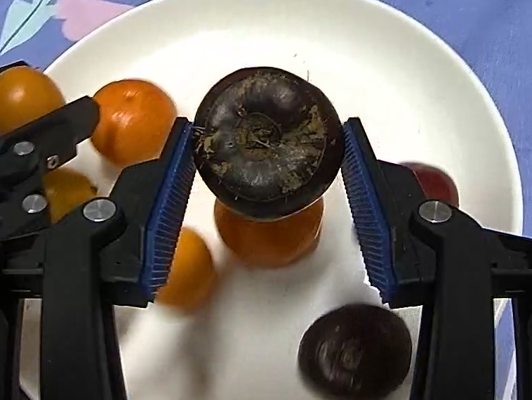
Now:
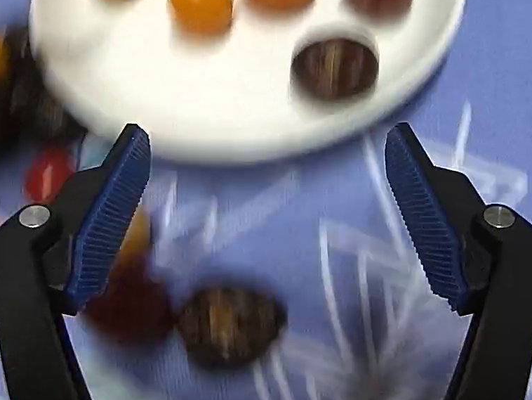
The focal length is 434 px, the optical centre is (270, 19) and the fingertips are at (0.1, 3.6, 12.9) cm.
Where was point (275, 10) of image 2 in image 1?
[273, 271]
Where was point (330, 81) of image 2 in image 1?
[351, 385]
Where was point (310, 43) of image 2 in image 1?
[322, 324]
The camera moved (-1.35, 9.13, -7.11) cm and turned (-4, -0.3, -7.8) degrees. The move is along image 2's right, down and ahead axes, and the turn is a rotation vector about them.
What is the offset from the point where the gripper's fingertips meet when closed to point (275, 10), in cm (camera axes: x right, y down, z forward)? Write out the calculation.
Same point in image 1: (273, 271)
Lens distortion: too large to triangulate
Depth by eye ~ 23.8 cm
Right of the camera = (x - centre x) * depth / focal length = (275 - 270) * 23.8 / 434 = 0.3 cm
Down from the camera = (y - centre y) * depth / focal length = (10 - 19) * 23.8 / 434 = -0.5 cm
Offset = (right, down, depth) - fingertips = (0.3, -0.5, 23.8) - (0.1, 3.6, 12.9) = (0.2, -4.1, 10.9) cm
Between the fingers? no
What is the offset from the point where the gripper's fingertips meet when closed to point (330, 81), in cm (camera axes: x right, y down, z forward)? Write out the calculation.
Same point in image 1: (351, 385)
Lens distortion: too large to triangulate
Depth by eye ~ 18.7 cm
Right of the camera = (x - centre x) * depth / focal length = (330 - 270) * 18.7 / 434 = 2.6 cm
Down from the camera = (y - centre y) * depth / focal length = (81 - 19) * 18.7 / 434 = 2.7 cm
Offset = (right, down, depth) - fingertips = (2.6, 2.7, 18.7) - (0.1, 3.6, 12.9) = (2.5, -0.9, 5.8) cm
Between the fingers? no
